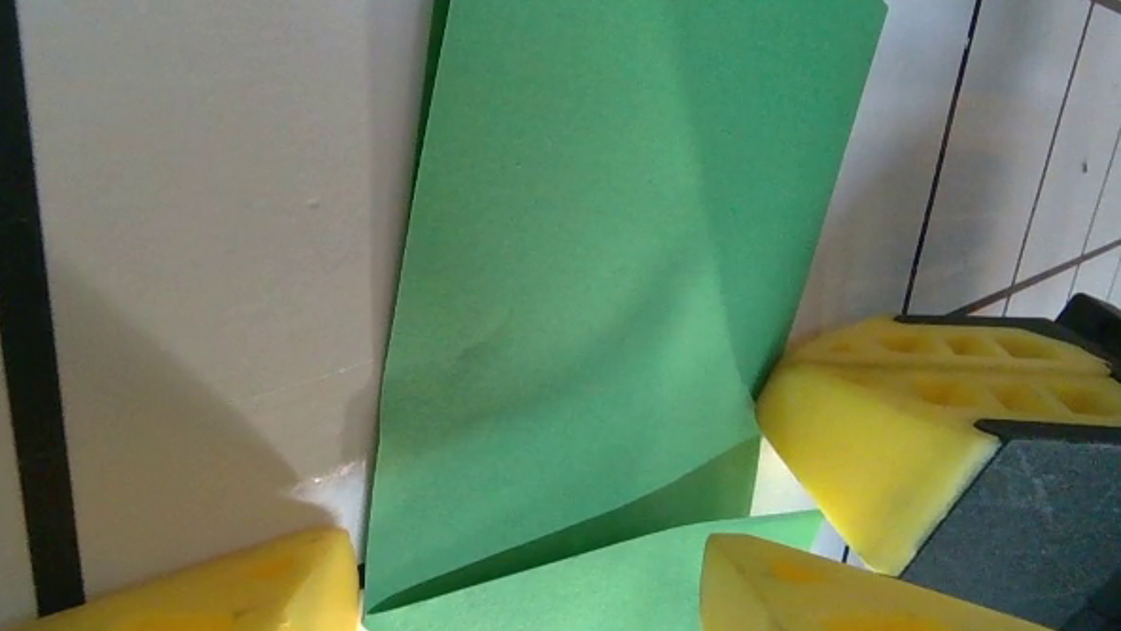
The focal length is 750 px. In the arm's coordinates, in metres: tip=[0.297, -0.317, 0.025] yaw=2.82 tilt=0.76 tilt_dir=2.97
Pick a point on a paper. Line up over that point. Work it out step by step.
Paper: at (611, 216)
Where the gripper would land: (449, 513)
Error right in the image ~ 0.031 m
Error up in the image ~ 0.038 m
Image right, in the arm's axes = (cos(yaw), sin(yaw)) = (cos(2.82), sin(2.82)) = (-0.949, 0.316)
Image up, in the arm's axes = (-sin(yaw), cos(yaw)) = (-0.316, -0.949)
Move = error right * image right + error up * image up = 0.031 * (-0.949, 0.316) + 0.038 * (-0.316, -0.949) = (-0.041, -0.026) m
Target = tip + move = (0.297, -0.317) + (-0.041, -0.026) = (0.256, -0.343) m
Length of the move = sqrt((-0.041)**2 + (-0.026)**2) = 0.049 m
Lined up to begin with (within 0.02 m)? 0.049 >= 0.02, so no
